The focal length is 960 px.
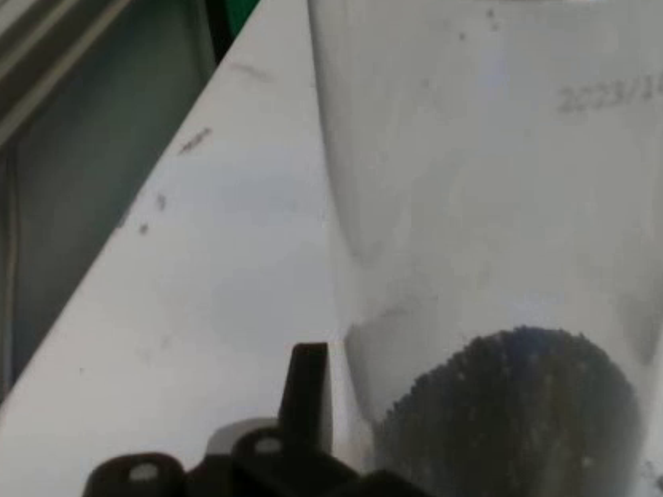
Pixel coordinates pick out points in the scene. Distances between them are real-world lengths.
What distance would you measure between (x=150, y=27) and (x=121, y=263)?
1.792 feet

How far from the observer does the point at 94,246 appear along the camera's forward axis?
0.784m

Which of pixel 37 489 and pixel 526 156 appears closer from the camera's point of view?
pixel 526 156

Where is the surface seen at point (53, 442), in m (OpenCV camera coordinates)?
(-0.078, 0.054, 0.277)

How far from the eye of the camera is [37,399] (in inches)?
11.40

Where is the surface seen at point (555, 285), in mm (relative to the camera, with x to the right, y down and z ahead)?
(33, 5, 140)

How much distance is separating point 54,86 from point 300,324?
0.993 feet

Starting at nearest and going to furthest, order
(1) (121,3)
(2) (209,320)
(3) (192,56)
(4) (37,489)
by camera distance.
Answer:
(4) (37,489) → (2) (209,320) → (1) (121,3) → (3) (192,56)

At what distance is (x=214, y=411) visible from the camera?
0.280m

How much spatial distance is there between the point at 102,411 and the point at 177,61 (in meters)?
0.662

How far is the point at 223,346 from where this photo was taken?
0.300m

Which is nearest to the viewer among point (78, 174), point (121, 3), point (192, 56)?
point (121, 3)

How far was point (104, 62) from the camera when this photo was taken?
75.6cm

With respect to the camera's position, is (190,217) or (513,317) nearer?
(513,317)

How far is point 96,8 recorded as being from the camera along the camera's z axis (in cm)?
58.2

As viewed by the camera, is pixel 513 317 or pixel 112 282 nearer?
pixel 513 317

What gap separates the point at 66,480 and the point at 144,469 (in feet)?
0.495

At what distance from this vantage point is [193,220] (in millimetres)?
349

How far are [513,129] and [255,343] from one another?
19.0cm

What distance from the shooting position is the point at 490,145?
0.123 m

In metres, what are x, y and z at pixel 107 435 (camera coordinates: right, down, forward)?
(-0.063, 0.052, 0.277)

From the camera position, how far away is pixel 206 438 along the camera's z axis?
27.3 centimetres

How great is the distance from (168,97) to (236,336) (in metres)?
0.623
